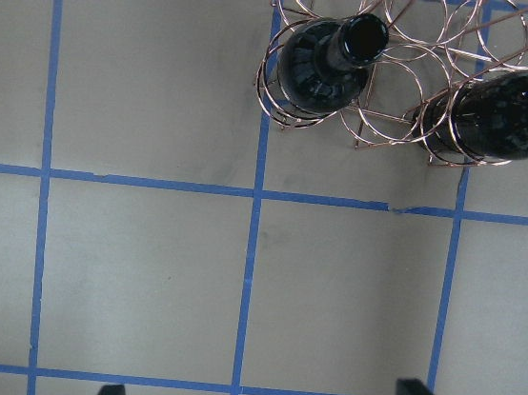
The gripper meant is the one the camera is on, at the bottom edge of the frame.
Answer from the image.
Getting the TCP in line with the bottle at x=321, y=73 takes 5.8cm right and 15.6cm up.
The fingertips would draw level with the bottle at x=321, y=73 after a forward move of 17.6cm.
